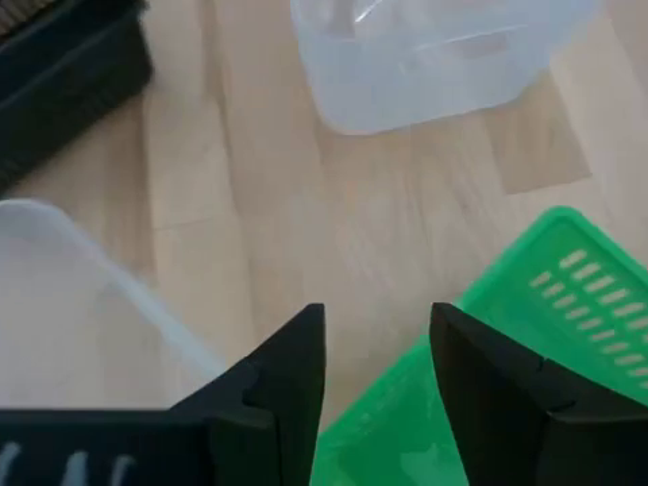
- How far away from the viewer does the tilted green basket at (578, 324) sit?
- 7.3in
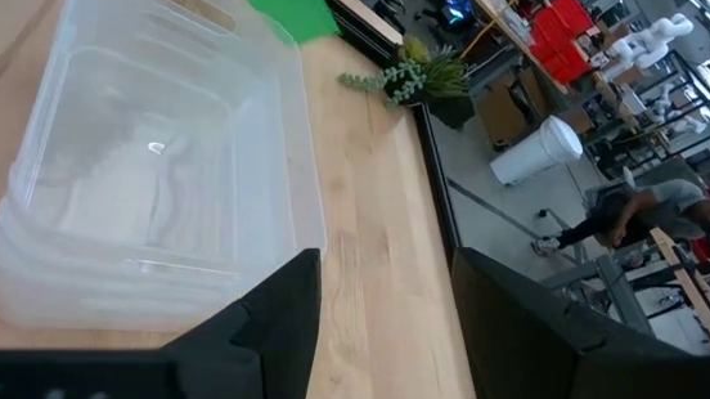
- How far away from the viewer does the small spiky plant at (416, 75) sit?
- 24.3in
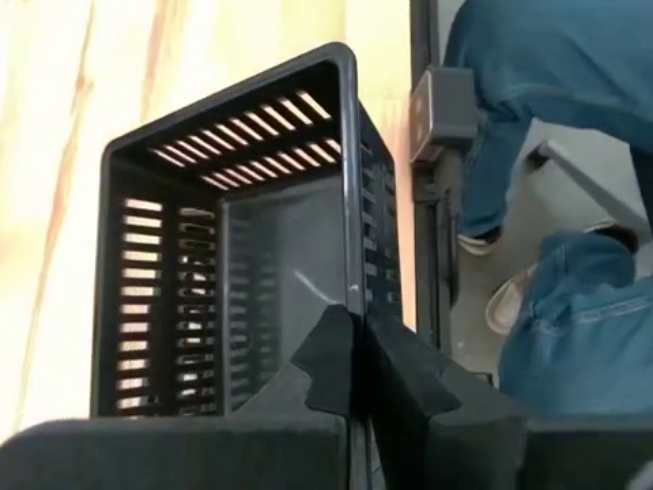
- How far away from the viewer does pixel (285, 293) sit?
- 7.4in
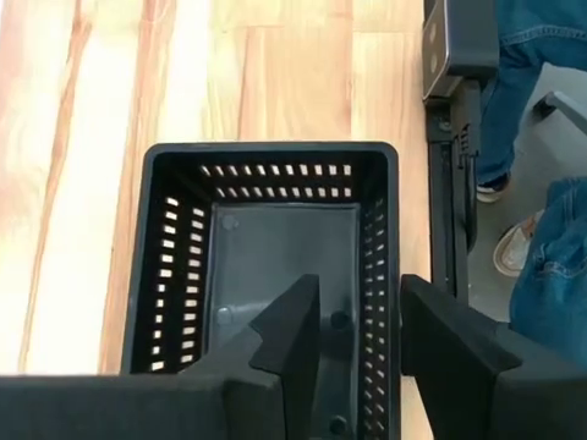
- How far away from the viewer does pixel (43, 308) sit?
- 9.7in
